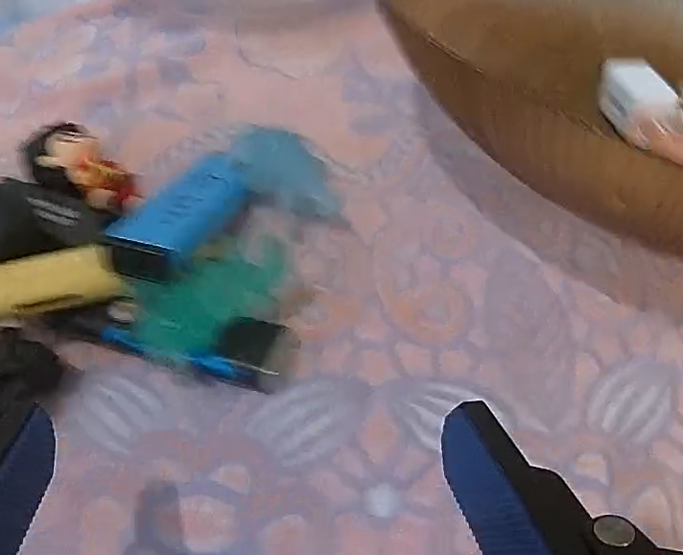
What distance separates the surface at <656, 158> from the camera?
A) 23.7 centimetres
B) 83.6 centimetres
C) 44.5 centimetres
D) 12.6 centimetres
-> D) 12.6 centimetres
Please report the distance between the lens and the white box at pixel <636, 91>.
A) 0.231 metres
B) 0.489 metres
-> A) 0.231 metres
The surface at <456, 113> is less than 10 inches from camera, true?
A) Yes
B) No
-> A) Yes
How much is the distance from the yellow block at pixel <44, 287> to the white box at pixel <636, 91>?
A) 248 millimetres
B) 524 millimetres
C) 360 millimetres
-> A) 248 millimetres
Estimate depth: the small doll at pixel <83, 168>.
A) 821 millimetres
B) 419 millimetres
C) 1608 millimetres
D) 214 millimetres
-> D) 214 millimetres
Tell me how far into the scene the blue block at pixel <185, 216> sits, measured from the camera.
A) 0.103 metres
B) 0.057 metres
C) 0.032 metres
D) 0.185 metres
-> D) 0.185 metres
